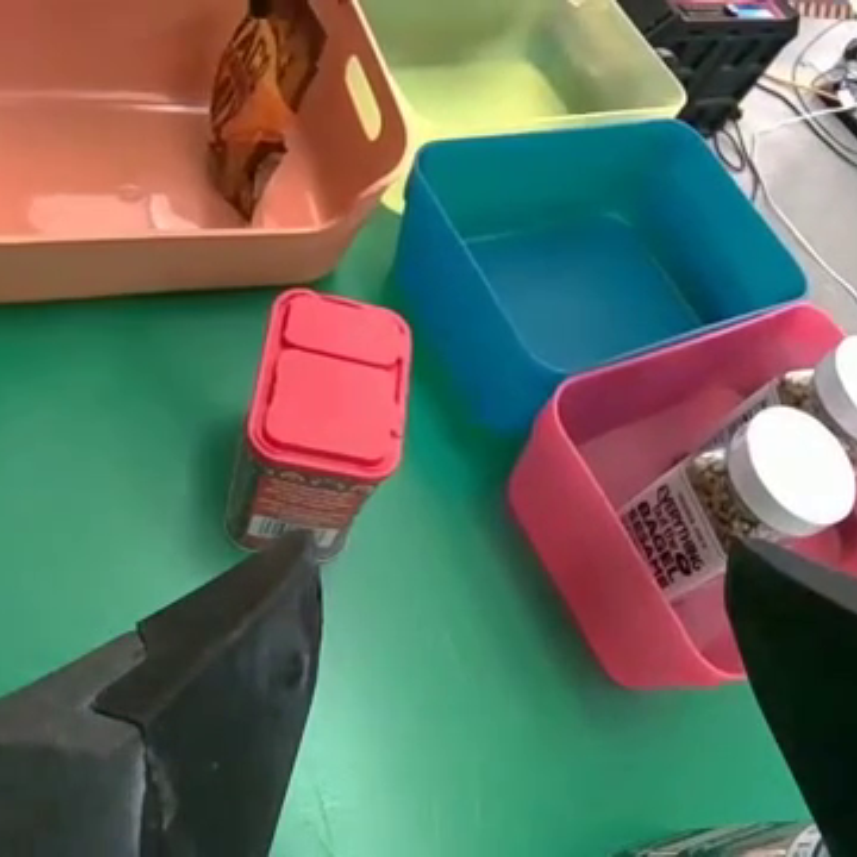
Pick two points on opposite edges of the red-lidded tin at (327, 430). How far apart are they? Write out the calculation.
Physical size ≈ 4.8 cm
Endpoints: (248, 412), (401, 448)
Size in pixels = √((401 - 248)² + (448 - 412)²) = 157 px
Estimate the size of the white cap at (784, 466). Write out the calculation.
Physical size ≈ 4.3 cm
Endpoints: (746, 428), (838, 520)
Size in pixels = √((838 - 746)² + (520 - 428)²) = 130 px
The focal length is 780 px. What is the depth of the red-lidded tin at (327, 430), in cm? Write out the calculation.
Depth = focal length × physical size / size in pixels = 780 × 4.8 / 157 = 23.8 cm
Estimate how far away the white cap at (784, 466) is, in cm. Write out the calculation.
Depth = focal length × physical size / size in pixels = 780 × 4.3 / 130 = 25.8 cm
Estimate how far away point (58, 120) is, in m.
0.356
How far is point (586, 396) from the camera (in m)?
0.324
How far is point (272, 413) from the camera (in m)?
0.233
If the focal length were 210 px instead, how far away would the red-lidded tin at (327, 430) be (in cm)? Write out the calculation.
Depth = focal length × physical size / size in pixels = 210 × 4.8 / 157 = 6.4 cm
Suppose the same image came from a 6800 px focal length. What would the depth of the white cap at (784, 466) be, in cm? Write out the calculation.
Depth = focal length × physical size / size in pixels = 6800 × 4.3 / 130 = 224.9 cm
